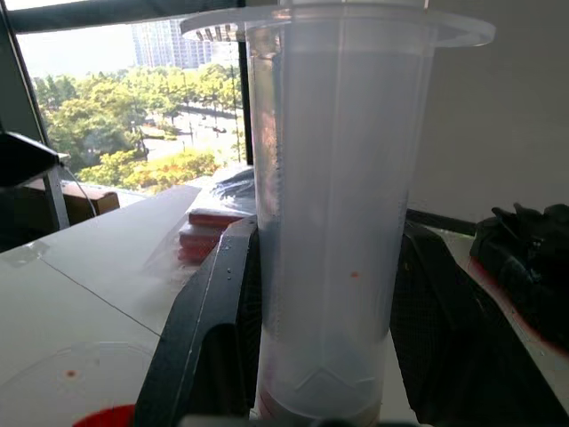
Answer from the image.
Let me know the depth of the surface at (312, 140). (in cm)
Roughly 6.6 cm

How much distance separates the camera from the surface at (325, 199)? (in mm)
Roughly 68 mm

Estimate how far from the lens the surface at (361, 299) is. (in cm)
Roughly 7.7 cm

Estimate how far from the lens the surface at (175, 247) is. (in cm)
Roughly 54.9 cm

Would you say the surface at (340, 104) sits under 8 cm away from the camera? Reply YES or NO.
YES

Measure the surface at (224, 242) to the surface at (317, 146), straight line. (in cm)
Roughly 3.0 cm

